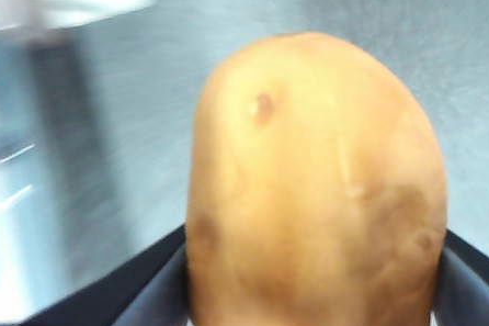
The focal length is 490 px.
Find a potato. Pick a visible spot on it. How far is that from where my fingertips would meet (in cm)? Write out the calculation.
Where the fingertips would meet: pixel (318, 232), depth ≈ 13.4 cm
Potato: pixel (315, 216), depth ≈ 8.8 cm
Forward = object depth - fingertip depth = 8.8 - 13.4 = -4.6 cm
Right of the fingertips ≈ -0.1 cm
Down from the fingertips ≈ -1.2 cm
Straight-line distance = √(forward² + right² + down²) = √((-4.6)² + (-0.1)² + (-1.2)²) = 4.8 cm
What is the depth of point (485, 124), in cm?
24.2
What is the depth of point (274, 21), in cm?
24.9
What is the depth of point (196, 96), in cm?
25.3
